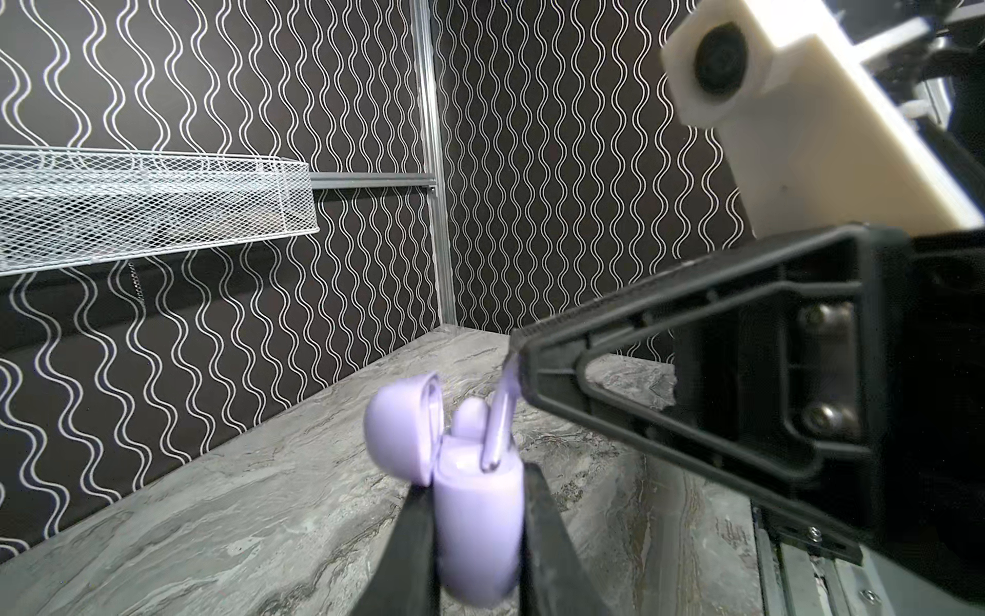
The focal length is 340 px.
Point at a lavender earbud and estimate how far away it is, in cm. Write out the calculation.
Position in the image: (500, 419)
Edge pixels: (489, 471), (514, 356)
Size in pixels = √((514 − 489)² + (471 − 356)²) = 118 px
Actual size ≈ 2.7 cm
Distance = focal length × actual size / size in pixels = 340 × 2.7 / 118 = 7.8 cm
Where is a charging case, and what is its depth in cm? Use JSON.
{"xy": [476, 527], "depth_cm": 6.8}
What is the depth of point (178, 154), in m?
0.531
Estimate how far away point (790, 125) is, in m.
0.100
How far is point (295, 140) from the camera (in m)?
0.683
